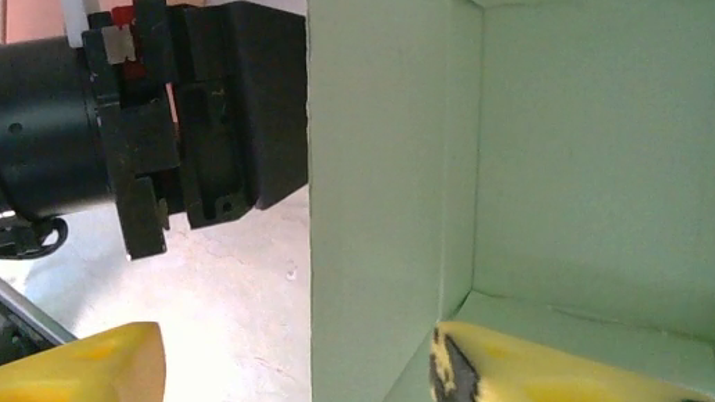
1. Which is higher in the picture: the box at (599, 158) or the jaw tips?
the box at (599, 158)
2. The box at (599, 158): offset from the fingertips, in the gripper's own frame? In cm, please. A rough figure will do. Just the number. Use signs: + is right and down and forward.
13, 4, 14
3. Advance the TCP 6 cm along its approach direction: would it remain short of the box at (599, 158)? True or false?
true
